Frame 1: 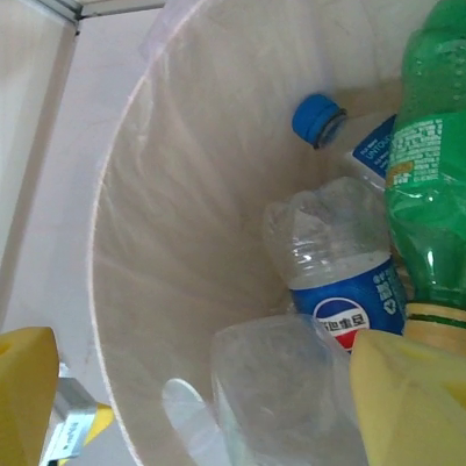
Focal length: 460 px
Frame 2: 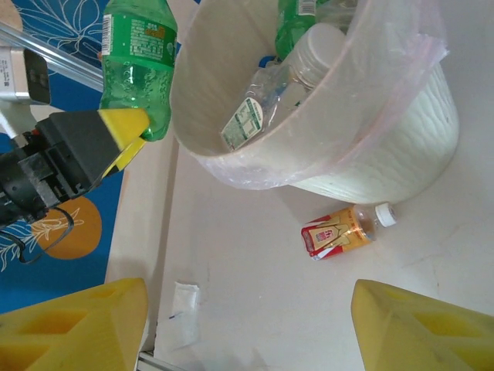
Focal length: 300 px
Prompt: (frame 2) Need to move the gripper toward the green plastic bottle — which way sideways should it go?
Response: left

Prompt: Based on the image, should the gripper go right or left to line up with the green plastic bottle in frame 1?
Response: right

